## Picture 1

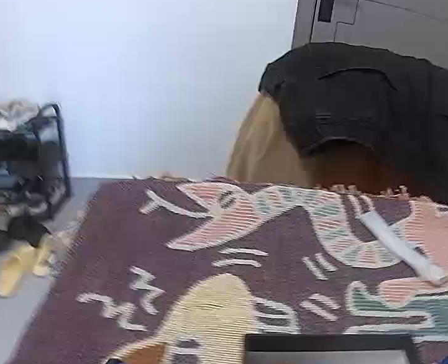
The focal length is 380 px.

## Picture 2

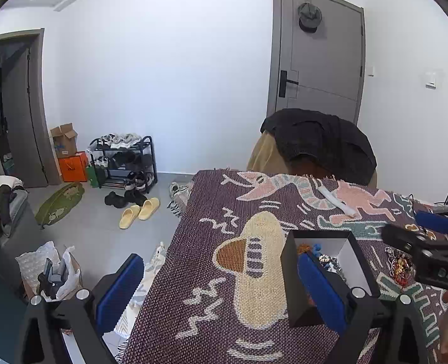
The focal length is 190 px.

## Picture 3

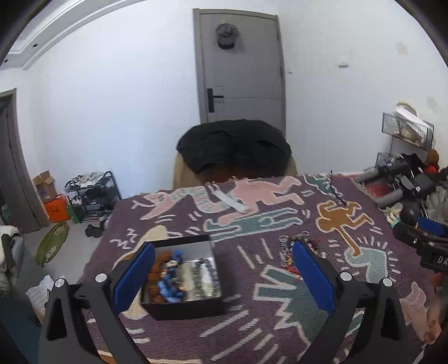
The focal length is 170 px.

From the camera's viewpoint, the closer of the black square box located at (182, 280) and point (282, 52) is the black square box located at (182, 280).
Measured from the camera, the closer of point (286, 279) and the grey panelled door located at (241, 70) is point (286, 279).
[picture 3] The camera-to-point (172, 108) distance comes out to 143.5 cm.
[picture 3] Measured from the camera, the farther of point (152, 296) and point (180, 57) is point (180, 57).
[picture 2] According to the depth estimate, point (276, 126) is 62.3 cm from the camera.
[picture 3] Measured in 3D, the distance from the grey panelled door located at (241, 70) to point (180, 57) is 59.2 cm.
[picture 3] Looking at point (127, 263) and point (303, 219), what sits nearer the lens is point (127, 263).
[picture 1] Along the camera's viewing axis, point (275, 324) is 27.9 cm out.
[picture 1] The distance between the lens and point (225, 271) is 33.4 cm.
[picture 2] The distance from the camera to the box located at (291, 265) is 21.7 cm.
